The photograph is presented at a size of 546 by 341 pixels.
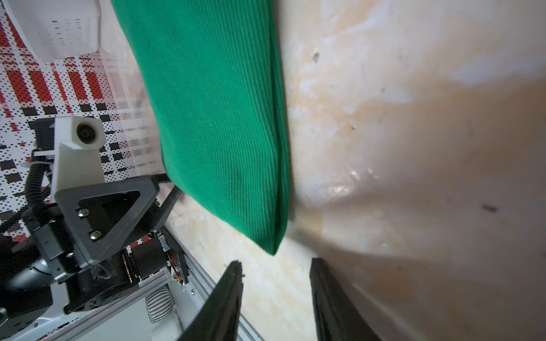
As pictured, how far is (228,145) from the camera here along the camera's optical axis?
0.310ft

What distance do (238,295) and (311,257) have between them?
0.039 m

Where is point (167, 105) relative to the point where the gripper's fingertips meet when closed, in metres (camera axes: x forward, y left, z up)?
(0.015, 0.061, 0.083)

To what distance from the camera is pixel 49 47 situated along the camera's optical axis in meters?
0.368

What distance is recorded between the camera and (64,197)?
166 mm

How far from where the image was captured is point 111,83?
1.544 ft

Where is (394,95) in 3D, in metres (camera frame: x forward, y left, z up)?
(0.055, -0.034, 0.019)

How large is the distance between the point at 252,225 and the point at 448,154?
0.261 ft

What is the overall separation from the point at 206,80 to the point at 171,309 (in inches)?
35.13

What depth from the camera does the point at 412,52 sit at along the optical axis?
1.95 inches

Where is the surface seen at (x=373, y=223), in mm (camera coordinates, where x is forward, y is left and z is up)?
(70, -36, -19)

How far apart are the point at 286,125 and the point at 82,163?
0.244 meters

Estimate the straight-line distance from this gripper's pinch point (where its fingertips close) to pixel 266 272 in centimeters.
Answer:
5.0

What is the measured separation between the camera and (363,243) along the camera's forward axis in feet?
0.246

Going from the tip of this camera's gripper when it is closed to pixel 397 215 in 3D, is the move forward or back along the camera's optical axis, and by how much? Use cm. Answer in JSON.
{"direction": "back", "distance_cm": 3.1}

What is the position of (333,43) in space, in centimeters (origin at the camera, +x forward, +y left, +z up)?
(6.3, -1.9, 3.8)

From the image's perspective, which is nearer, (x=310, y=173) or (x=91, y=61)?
(x=310, y=173)

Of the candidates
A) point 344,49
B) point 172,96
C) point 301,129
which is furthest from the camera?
point 172,96

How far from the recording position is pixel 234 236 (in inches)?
6.47

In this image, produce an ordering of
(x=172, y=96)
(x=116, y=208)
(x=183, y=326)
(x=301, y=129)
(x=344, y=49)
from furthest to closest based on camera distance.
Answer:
(x=183, y=326)
(x=116, y=208)
(x=172, y=96)
(x=301, y=129)
(x=344, y=49)

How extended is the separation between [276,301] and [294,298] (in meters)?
0.025

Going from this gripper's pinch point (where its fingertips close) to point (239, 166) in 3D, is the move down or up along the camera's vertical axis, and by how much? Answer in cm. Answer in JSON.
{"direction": "up", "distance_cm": 5.0}

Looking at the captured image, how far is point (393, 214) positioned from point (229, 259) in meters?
0.164

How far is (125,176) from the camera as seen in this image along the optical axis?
615mm

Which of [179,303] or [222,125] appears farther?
[179,303]

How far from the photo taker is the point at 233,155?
0.094 metres

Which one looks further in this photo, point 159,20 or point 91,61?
point 91,61
